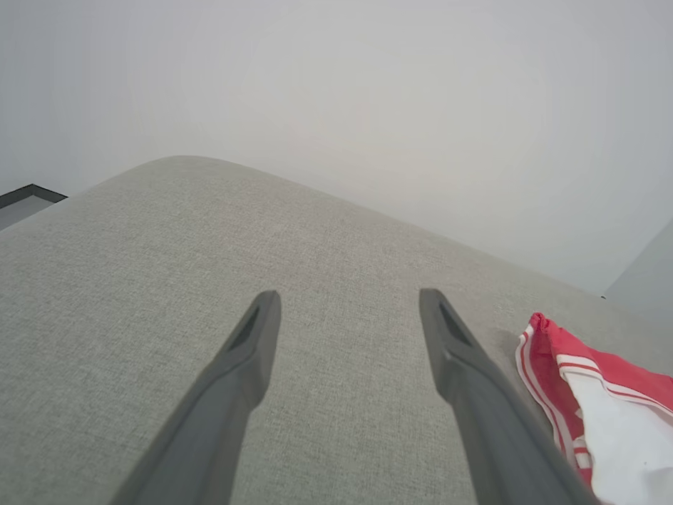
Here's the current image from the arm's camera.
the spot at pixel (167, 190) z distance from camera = 0.37 m
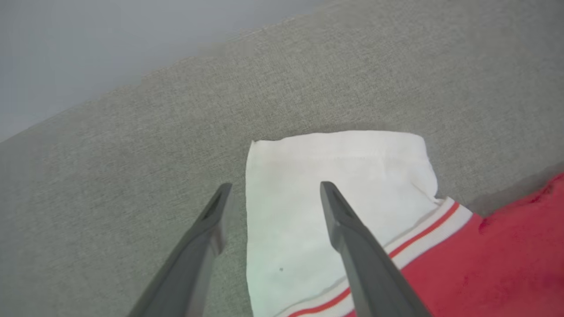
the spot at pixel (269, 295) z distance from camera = 0.14 m
